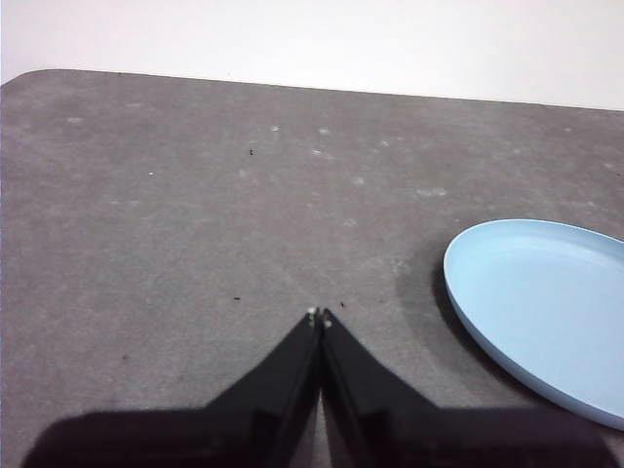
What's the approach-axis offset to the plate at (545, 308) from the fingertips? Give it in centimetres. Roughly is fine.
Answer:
17 centimetres
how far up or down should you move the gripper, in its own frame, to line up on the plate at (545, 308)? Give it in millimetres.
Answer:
down by 92 millimetres
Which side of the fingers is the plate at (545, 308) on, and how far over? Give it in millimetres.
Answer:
right by 164 millimetres
